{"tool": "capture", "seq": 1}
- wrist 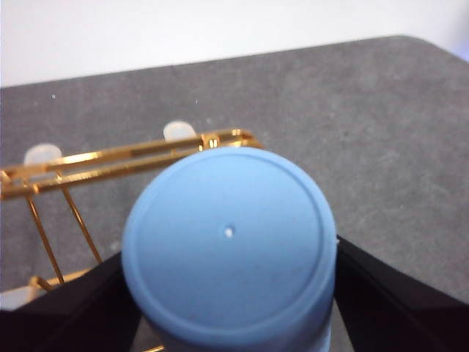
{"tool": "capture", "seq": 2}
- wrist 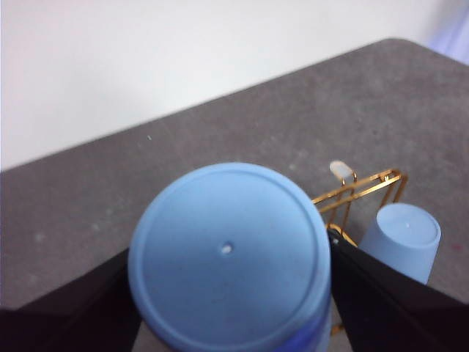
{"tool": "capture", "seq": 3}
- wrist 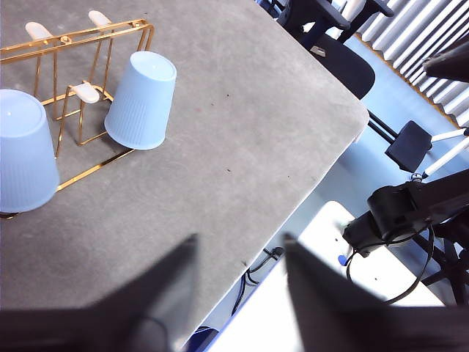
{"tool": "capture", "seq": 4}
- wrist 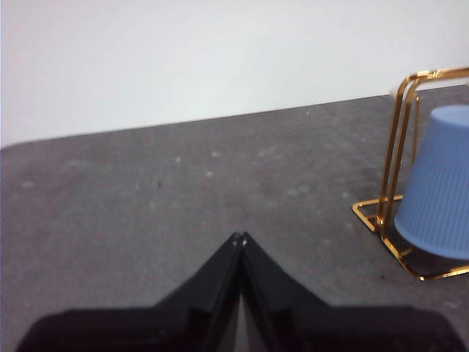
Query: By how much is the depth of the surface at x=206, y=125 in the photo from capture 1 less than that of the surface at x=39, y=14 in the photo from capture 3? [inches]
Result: 3.2 inches
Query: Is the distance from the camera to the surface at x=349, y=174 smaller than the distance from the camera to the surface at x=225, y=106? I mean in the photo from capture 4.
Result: Yep
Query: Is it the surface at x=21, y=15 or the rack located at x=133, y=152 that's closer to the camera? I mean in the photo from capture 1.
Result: The rack located at x=133, y=152
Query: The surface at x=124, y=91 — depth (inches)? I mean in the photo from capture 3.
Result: Around 16.2 inches
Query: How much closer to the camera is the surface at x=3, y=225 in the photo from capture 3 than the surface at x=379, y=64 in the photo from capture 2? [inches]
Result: 17.7 inches
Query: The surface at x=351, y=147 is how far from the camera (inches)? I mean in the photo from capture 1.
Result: Around 18.0 inches
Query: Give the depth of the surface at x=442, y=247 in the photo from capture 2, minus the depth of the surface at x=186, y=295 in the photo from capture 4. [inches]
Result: 15.0 inches
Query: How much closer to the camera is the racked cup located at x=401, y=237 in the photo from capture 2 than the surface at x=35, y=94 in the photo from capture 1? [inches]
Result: 8.7 inches
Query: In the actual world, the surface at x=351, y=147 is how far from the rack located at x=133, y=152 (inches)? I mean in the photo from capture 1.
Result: Around 13.8 inches
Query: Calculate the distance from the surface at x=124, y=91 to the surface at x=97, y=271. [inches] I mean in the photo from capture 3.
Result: Around 8.6 inches
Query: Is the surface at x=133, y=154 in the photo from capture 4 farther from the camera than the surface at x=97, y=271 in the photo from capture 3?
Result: Yep
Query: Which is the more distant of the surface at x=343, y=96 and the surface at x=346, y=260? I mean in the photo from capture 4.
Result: The surface at x=343, y=96
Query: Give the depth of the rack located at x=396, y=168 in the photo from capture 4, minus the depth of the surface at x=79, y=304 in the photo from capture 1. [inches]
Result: 9.2 inches
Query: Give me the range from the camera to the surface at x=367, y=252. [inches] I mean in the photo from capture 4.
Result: Around 13.4 inches
